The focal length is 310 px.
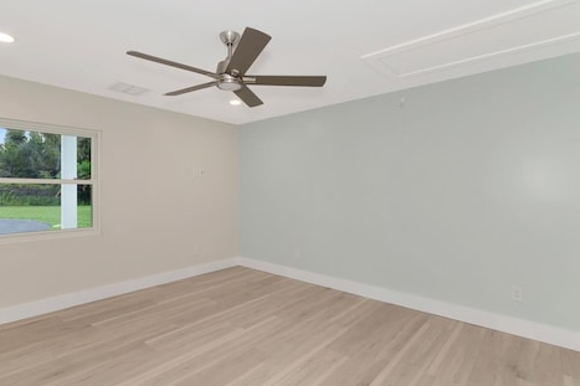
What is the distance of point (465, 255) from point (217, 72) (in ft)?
10.1

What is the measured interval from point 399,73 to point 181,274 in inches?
154

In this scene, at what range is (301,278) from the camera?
187 inches

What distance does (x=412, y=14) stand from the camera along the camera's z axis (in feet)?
7.03

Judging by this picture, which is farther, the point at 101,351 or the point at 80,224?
the point at 80,224

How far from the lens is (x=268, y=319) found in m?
3.34

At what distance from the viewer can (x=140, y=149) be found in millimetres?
4035

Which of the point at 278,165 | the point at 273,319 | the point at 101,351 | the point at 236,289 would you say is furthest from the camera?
the point at 278,165

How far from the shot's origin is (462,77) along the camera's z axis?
137 inches

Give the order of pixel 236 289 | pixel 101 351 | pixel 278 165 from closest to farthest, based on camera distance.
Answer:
pixel 101 351, pixel 236 289, pixel 278 165

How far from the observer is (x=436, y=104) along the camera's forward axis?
363 cm

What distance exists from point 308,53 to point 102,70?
79.7 inches

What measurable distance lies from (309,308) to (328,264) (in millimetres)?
917

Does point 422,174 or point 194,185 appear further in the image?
point 194,185

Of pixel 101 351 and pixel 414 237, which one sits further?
pixel 414 237

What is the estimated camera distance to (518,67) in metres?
3.19

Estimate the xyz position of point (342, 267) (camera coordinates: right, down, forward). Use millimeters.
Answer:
(669, 995, 4377)

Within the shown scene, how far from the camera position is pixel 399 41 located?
2544mm

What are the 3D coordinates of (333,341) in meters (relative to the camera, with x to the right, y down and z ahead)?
(0.37, 1.34, 2.95)

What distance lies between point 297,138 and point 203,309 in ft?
8.96

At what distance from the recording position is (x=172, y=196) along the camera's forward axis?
14.6ft

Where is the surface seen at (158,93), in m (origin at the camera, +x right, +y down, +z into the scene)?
(-1.62, -1.22, 3.56)

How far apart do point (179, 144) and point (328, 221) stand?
8.12 ft
